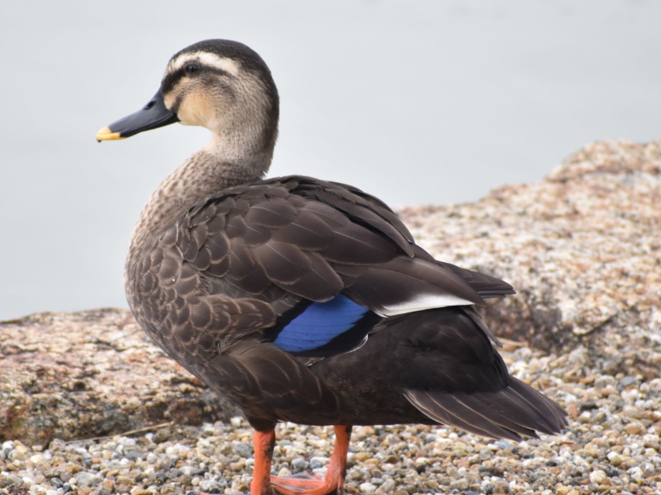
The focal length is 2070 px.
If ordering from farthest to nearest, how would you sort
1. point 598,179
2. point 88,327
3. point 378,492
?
point 598,179
point 88,327
point 378,492

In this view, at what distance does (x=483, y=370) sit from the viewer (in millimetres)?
6019

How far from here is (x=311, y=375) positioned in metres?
6.09

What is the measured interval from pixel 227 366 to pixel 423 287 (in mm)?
767

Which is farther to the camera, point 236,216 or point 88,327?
point 88,327

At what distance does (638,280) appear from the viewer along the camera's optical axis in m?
9.25

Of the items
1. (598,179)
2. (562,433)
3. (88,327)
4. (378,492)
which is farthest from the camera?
(598,179)

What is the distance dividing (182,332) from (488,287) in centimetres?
99

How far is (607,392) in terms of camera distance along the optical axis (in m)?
8.45

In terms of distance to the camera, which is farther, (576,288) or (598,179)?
(598,179)

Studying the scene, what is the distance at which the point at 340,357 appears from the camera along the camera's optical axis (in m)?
6.03

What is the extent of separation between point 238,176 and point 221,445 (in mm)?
1038

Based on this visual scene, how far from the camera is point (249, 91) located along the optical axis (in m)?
7.73

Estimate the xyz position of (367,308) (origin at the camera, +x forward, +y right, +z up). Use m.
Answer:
(6.03, 0.11, -0.18)

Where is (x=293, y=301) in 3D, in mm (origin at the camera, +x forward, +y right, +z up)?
(6204, -112, -163)

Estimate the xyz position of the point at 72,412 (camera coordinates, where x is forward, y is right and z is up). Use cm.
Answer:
(784, -98, -63)

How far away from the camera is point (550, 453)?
7.68 m

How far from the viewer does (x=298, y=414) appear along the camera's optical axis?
6.32 metres

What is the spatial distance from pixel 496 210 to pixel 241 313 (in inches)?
196

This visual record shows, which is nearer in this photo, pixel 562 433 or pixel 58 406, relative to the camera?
pixel 562 433

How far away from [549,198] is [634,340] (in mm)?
2701

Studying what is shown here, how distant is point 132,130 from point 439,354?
2580mm

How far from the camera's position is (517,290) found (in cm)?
922
